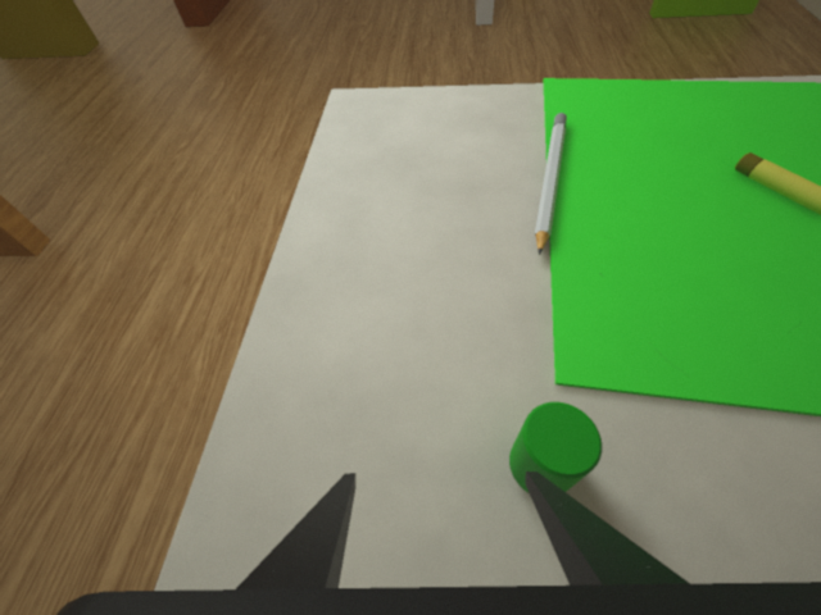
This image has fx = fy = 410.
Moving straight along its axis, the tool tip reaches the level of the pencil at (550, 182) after 0.171 m.
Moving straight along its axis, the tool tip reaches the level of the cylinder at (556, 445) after 0.031 m.
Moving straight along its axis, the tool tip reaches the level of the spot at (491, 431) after 0.073 m.
